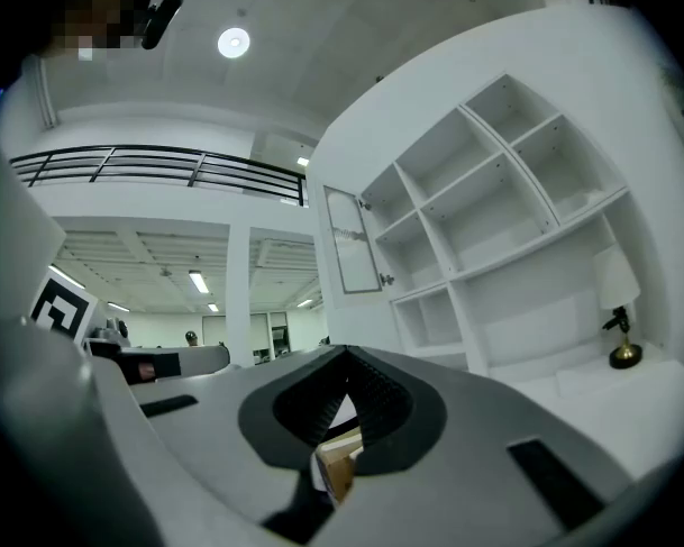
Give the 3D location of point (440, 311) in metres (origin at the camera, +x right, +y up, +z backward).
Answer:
(0.506, -0.201, -0.791)

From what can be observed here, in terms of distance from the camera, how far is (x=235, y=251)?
5.142ft

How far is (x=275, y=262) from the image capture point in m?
3.177

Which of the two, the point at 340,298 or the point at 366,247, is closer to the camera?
the point at 340,298

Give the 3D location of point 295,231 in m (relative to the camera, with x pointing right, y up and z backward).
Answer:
(-0.581, 0.520, -2.067)

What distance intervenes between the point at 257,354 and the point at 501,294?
740.4cm

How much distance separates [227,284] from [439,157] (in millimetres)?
1897

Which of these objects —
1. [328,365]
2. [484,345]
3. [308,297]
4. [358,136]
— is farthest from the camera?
[308,297]

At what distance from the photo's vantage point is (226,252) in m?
2.497

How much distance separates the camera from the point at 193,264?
2560 mm

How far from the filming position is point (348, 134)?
1.588 m

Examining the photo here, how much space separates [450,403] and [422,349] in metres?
0.769

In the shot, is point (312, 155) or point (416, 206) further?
point (312, 155)

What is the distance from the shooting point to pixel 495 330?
0.570 meters

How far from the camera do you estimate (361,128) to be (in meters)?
1.407

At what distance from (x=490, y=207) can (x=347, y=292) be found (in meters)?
0.752

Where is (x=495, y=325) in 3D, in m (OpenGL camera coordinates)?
(0.667, -0.234, -0.573)

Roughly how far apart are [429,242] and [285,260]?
2.828 metres

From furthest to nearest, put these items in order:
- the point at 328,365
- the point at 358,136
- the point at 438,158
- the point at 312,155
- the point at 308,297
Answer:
the point at 308,297, the point at 312,155, the point at 358,136, the point at 438,158, the point at 328,365

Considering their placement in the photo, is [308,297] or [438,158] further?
[308,297]

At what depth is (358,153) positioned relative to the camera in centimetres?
143.5

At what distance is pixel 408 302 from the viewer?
32.65 inches

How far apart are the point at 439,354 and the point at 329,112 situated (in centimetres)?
526.0
